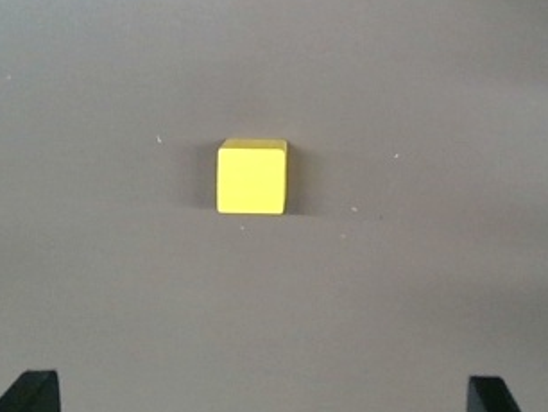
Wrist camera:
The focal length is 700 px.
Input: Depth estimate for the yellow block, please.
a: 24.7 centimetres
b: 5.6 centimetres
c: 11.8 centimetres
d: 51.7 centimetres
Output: d
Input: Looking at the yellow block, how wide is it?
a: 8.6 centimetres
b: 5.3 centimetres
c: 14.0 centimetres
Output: b
